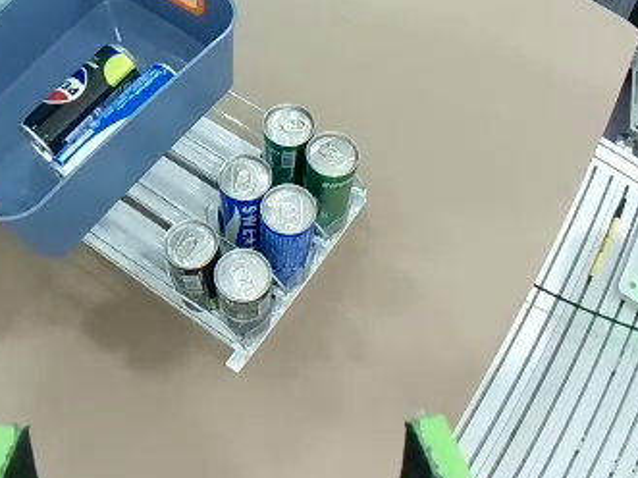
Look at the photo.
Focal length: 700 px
From the viewpoint of this photo, the spot at pixel (509, 222) is 32 inches away.
In this image, the depth of the spot at pixel (317, 290) is roughly 30 inches.
Relative to the camera, the spot at pixel (344, 313) sits at a depth of 29 inches.
The spot at pixel (191, 160) appears at a camera distance of 32 inches.
The spot at pixel (191, 160) lies at a distance from the spot at pixel (255, 396) of about 11 inches.
The spot at pixel (270, 399) lies at roughly 27 inches from the camera.
